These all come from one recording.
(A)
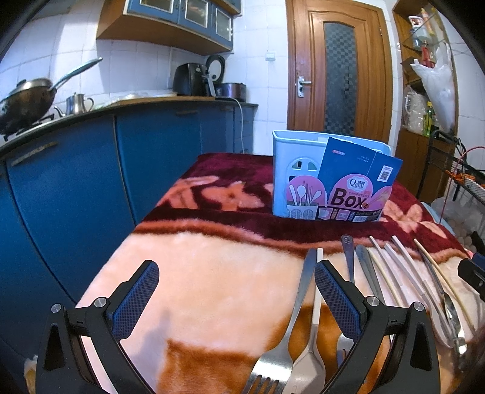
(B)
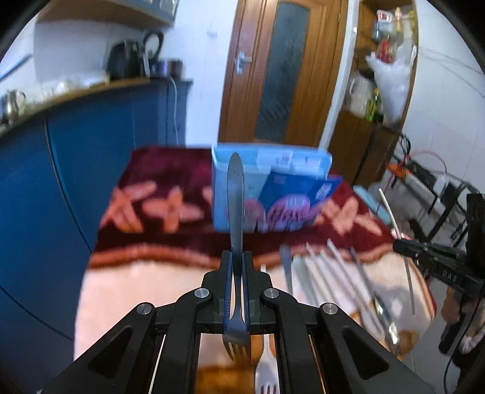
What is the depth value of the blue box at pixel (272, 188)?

~0.222 m

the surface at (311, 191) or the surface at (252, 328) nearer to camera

The surface at (252, 328)

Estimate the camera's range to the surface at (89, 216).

~0.550 m

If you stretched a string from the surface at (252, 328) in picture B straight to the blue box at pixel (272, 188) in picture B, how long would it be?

~0.177 m

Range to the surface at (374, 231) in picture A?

~0.212 m

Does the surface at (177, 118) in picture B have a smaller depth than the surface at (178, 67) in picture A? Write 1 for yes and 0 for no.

0

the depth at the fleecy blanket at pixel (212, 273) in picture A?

~0.166 m

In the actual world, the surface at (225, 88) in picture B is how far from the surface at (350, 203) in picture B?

~1.286 m

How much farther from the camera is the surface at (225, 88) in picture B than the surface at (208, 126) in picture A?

0.299 m

